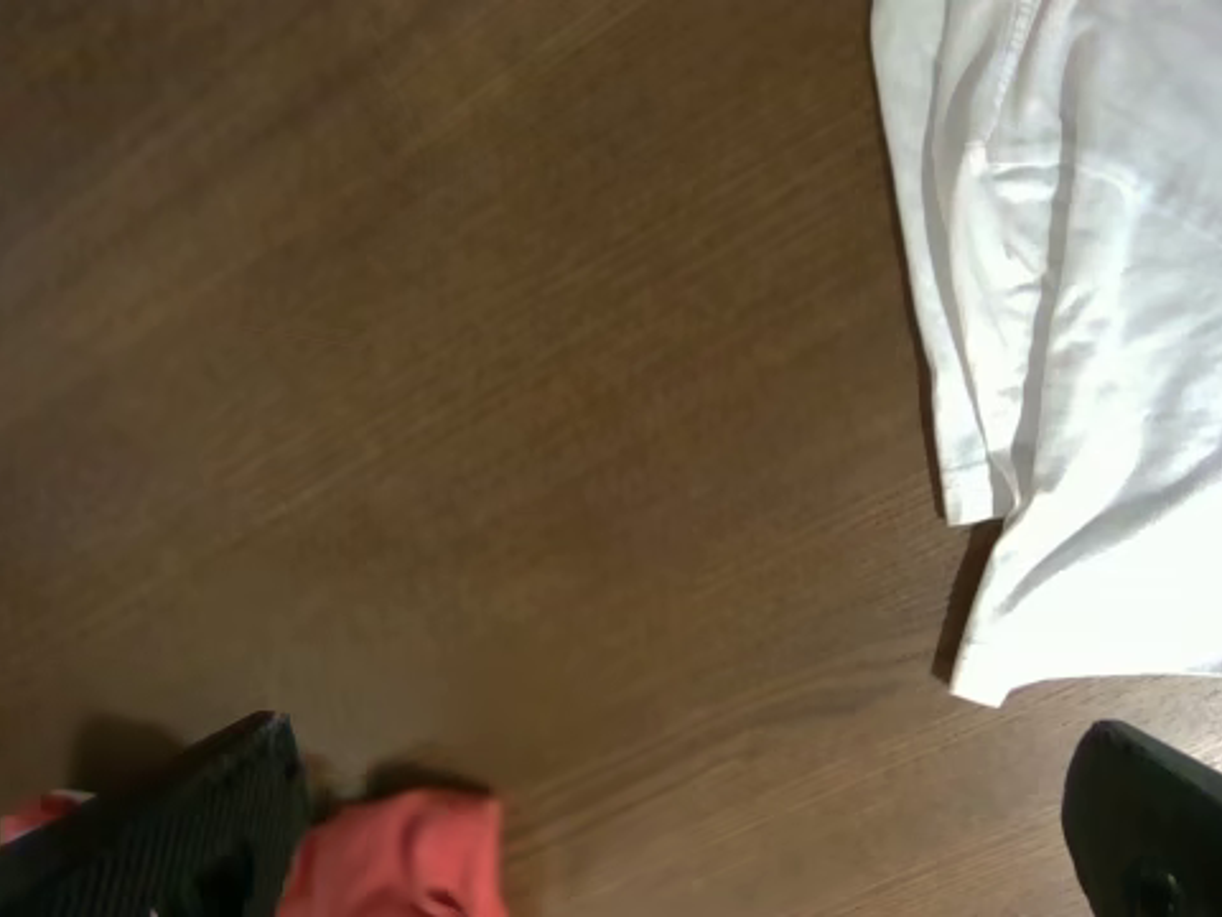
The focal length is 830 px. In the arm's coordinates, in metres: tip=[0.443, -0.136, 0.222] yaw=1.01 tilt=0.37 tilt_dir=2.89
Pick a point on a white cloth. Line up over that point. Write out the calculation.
White cloth: at (1205, 189)
Where the gripper would land: (757, 498)
Error right in the image ≈ 0.153 m
Error up in the image ≈ 0.112 m
Image right, in the arm's axes = (cos(yaw), sin(yaw)) = (cos(1.01), sin(1.01)) = (0.532, 0.847)
Image up, in the arm's axes = (-sin(yaw), cos(yaw)) = (-0.847, 0.532)
Move = error right × image right + error up × image up = 0.153 × (0.532, 0.847) + 0.112 × (-0.847, 0.532) = (-0.013, 0.189) m
Goal = tip + move = (0.443, -0.136) + (-0.013, 0.189) = (0.430, 0.053) m
Distance to move = √((-0.013)² + 0.189²) = 0.189 m
Lined up before the move (within 0.02 m)? 0.189 ≥ 0.02, so no
